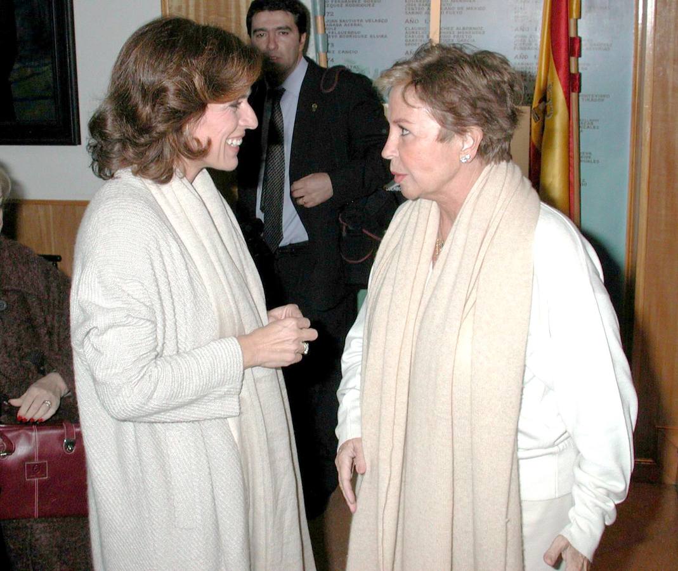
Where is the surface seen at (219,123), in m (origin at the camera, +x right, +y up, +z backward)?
(-0.25, 0.34, -1.47)

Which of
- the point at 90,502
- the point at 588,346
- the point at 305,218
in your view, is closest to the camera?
the point at 588,346

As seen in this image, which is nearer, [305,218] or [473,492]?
[473,492]

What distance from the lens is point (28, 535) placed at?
2008 millimetres

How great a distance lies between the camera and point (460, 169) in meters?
1.49

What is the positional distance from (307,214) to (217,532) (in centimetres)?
148

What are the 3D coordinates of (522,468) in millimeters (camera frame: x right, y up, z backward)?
(367, -367, -1409)

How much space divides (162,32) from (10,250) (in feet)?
3.29

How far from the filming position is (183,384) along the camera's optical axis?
4.33ft

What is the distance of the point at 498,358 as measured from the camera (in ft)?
4.38

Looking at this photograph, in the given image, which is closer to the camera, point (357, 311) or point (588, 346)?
point (588, 346)

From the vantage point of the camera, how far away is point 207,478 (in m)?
1.39

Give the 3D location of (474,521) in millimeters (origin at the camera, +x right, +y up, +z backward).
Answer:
(273, -474, -1412)

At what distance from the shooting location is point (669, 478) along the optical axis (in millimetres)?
3275

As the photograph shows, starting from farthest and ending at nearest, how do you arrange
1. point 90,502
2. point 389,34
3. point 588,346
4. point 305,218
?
point 389,34, point 305,218, point 90,502, point 588,346

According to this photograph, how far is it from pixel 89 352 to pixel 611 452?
969mm

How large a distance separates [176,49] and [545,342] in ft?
3.00

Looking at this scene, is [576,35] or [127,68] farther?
[576,35]

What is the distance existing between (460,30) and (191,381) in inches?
94.9

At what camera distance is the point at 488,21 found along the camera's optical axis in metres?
3.14

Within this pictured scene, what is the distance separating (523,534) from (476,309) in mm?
476

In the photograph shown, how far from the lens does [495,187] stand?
1.45m

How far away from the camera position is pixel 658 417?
326cm
